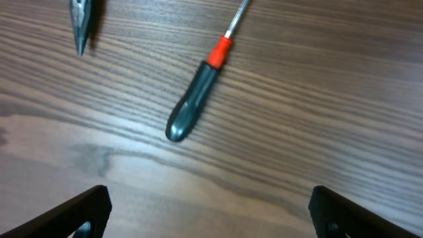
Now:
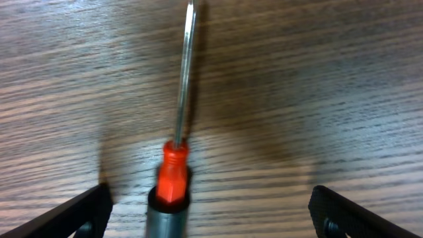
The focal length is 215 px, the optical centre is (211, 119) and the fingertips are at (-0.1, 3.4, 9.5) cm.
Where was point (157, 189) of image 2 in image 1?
[209, 56]
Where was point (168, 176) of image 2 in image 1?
[219, 50]
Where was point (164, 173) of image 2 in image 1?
[217, 47]
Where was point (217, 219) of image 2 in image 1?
[226, 99]
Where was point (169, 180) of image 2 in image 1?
[218, 52]
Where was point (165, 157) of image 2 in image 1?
[221, 39]
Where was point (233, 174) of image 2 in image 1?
[246, 72]
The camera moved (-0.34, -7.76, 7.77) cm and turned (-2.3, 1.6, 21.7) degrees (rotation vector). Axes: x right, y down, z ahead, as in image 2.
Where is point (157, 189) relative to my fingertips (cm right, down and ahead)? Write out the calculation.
Match in image 1: (209, 56)
Lens distortion: small
With the camera's turn undone = (209, 56) rotated by (2.3, -1.6, -21.7) degrees = (178, 53)
Parallax in y = 53 - 189 = -136 px
Pixels from centre = 53 - 119 = -66 px
Depth = (focal length * move down - pixels from centre * move ahead) / parallax = (215 * (-7.76) - (-66) * 7.77) / (-136) = (-1668.4 - (-512.82)) / (-136) = -1155.58 / (-136) = 8.5 cm
Right of the camera = (x - centre x) * depth / focal length = (157 - 211) * 8.5 / 215 = -2.1 cm
Down from the camera = (y - centre y) * depth / focal length = (189 - 119) * 8.5 / 215 = 2.8 cm
Offset = (right, down, depth) - fingertips = (-2.1, 2.8, 8.5) - (-0.1, 3.4, 9.5) = (-2.0, -0.6, -1.0) cm
Between the fingers? maybe
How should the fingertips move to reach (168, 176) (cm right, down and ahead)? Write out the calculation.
Match in image 1: (219, 50)
Lens distortion: small
With the camera's turn undone = (219, 50) rotated by (2.3, -1.6, -21.7) degrees = (185, 44)
Parallax in y = 44 - 176 = -132 px
Pixels from centre = 44 - 119 = -75 px
Depth = (focal length * move down - pixels from centre * move ahead) / parallax = (215 * (-7.76) - (-75) * 7.77) / (-132) = (-1668.4 - (-582.75)) / (-132) = -1085.65 / (-132) = 8.2 cm
Right of the camera = (x - centre x) * depth / focal length = (168 - 211) * 8.2 / 215 = -1.6 cm
Down from the camera = (y - centre y) * depth / focal length = (176 - 119) * 8.2 / 215 = 2.2 cm
Offset = (right, down, depth) - fingertips = (-1.6, 2.2, 8.2) - (-0.1, 3.4, 9.5) = (-1.5, -1.2, -1.3) cm
Between the fingers? maybe
